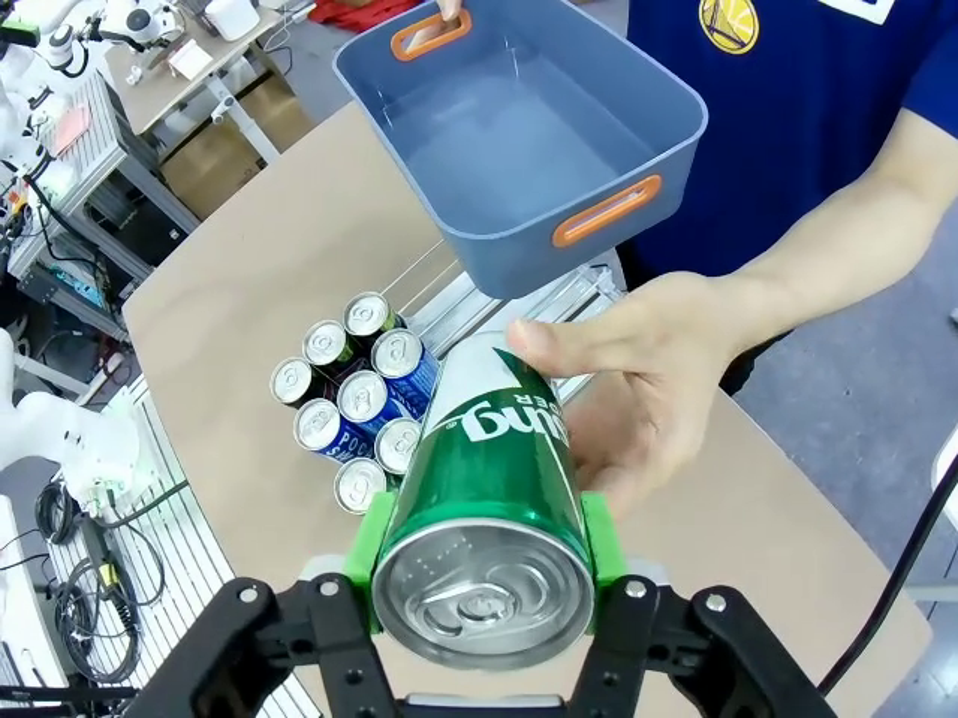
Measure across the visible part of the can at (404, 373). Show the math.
Real size ~ 4.9 cm
Opposite edges: (390, 385), (429, 353)
Apparent size = sqrt((429 - 390)**2 + (385 - 353)**2) = 50 px
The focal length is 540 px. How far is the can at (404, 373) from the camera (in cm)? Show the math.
Depth = focal length * real size / apparent size = 540 * 4.9 / 50 = 52.9 cm
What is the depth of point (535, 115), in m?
0.442
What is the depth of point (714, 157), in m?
0.475
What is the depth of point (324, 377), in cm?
57.0
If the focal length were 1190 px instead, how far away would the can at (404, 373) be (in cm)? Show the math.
Depth = focal length * real size / apparent size = 1190 * 4.9 / 50 = 116.6 cm
